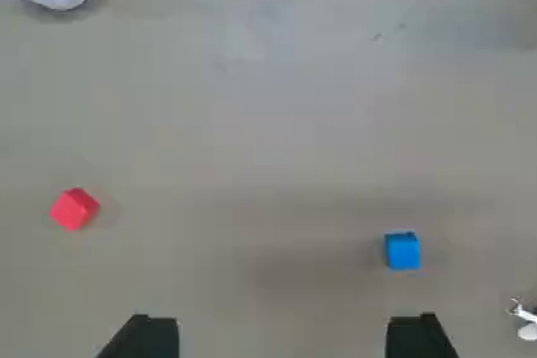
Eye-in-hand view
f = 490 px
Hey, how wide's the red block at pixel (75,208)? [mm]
43 millimetres or so.
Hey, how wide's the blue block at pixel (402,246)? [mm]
40 millimetres or so.
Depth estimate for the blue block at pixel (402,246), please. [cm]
The depth is 57.6 centimetres.
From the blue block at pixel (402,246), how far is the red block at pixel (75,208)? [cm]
It's about 38.7 centimetres.
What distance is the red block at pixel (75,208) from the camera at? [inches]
Roughly 22.3 inches.
